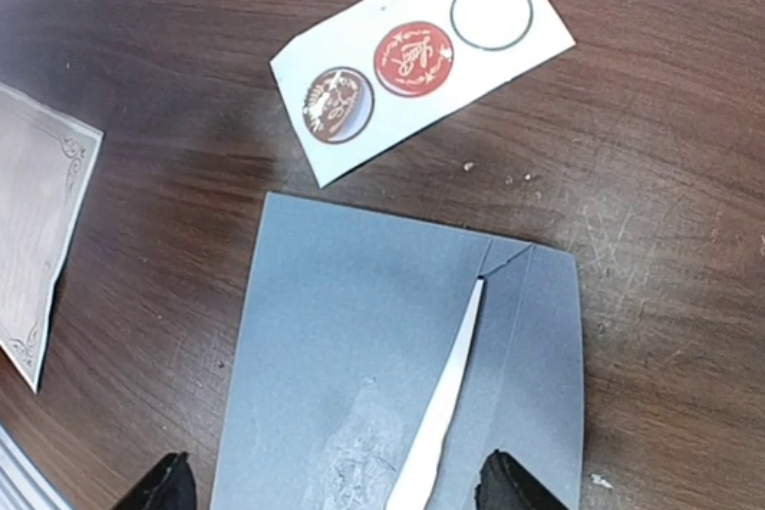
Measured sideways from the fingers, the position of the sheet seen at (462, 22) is 50 millimetres right.
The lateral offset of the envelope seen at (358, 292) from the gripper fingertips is 9 millimetres right.
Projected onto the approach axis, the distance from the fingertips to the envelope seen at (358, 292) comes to 96 millimetres.
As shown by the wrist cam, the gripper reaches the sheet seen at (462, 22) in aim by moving up.
